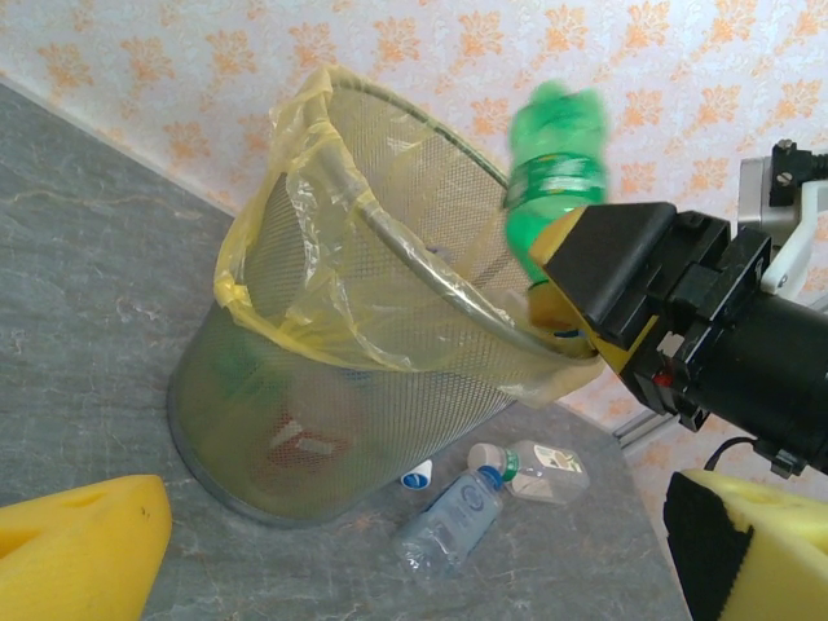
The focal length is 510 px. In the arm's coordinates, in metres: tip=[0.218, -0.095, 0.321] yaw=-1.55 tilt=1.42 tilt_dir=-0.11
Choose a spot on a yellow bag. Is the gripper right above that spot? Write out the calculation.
Yellow bag: at (311, 142)
Going straight down, the gripper lands: below the image
Offset right in the image ~ -0.039 m
Offset up in the image ~ 0.203 m
Image right, in the arm's axes = (cos(yaw), sin(yaw)) = (cos(-1.55), sin(-1.55)) = (0.021, -1.000)
Image up, in the arm's axes = (-sin(yaw), cos(yaw)) = (1.000, 0.021)
Move = offset right * image right + offset up * image up = -0.039 * (0.021, -1.000) + 0.203 * (1.000, 0.021) = (0.202, 0.043) m
Target = tip + move = (0.218, -0.095) + (0.202, 0.043) = (0.420, -0.052) m
Distance to move = sqrt(0.202**2 + 0.043**2) = 0.207 m
Lined up (within 0.02 m)? 0.207 >= 0.02, so no
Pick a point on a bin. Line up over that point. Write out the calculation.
Bin: at (278, 388)
Going straight down, the gripper lands: below the image
Offset right in the image ~ 0.026 m
Offset up in the image ~ 0.174 m
Image right, in the arm's axes = (cos(yaw), sin(yaw)) = (cos(-1.55), sin(-1.55)) = (0.021, -1.000)
Image up, in the arm's axes = (-sin(yaw), cos(yaw)) = (1.000, 0.021)
Move = offset right * image right + offset up * image up = 0.026 * (0.021, -1.000) + 0.174 * (1.000, 0.021) = (0.175, -0.022) m
Target = tip + move = (0.218, -0.095) + (0.175, -0.022) = (0.393, -0.117) m
Distance to move = sqrt(0.175**2 + (-0.022)**2) = 0.176 m
Lined up to begin with (within 0.02 m)? 0.176 >= 0.02, so no
